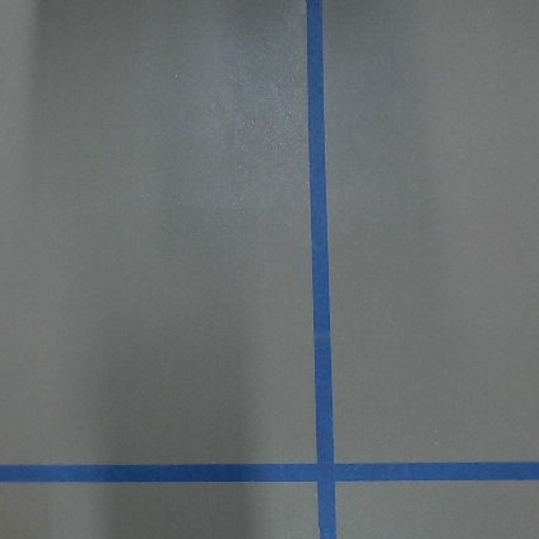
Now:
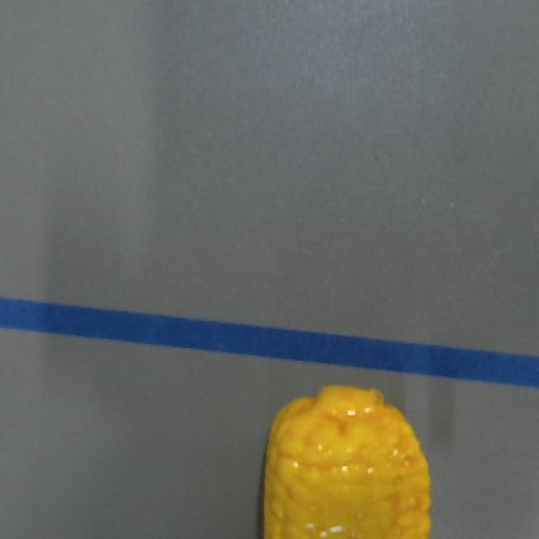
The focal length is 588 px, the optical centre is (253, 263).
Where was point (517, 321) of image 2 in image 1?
[31, 446]
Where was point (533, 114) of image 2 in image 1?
[29, 337]
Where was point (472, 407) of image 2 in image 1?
[11, 496]
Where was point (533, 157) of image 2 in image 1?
[31, 359]
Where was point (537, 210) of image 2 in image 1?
[35, 386]
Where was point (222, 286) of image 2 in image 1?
out of view
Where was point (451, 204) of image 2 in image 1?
out of view
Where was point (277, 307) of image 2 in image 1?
out of view
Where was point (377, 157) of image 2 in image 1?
out of view
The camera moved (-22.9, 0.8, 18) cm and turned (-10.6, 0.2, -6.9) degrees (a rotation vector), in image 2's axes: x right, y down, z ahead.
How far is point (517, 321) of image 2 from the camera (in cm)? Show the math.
In image 1: (31, 446)
Lens distortion: small
Without the rotation = (31, 446) rotated by (10.6, -0.2, 6.9) degrees = (23, 306)
Disparity in x = 23 - 517 = -494 px
Pixels from centre = 23 - 253 = -230 px
Depth = (focal length * move right - pixels from centre * move ahead) / disparity = (588 * (-22.9) - (-230) * 18) / (-494) = (-13465.2 - (-4140)) / (-494) = -9325.2 / (-494) = 18.9 cm
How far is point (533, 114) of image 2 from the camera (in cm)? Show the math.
In image 1: (29, 337)
Lens distortion: small
Without the rotation = (29, 337) rotated by (10.6, -0.2, 6.9) degrees = (26, 201)
Disparity in x = 26 - 533 = -507 px
Pixels from centre = 26 - 253 = -227 px
Depth = (focal length * move right - pixels from centre * move ahead) / disparity = (588 * (-22.9) - (-227) * 18) / (-507) = (-13465.2 - (-4086)) / (-507) = -9379.2 / (-507) = 18.5 cm
